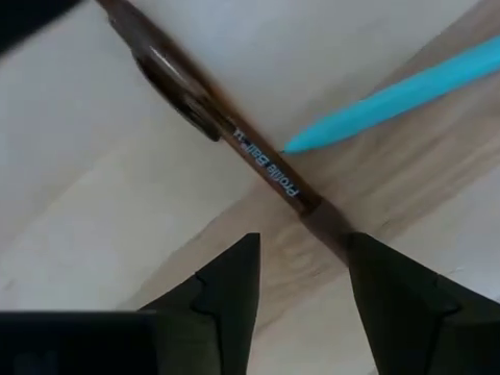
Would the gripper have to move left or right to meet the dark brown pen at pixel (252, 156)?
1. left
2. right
1
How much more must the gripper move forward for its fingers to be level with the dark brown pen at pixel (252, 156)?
13 millimetres
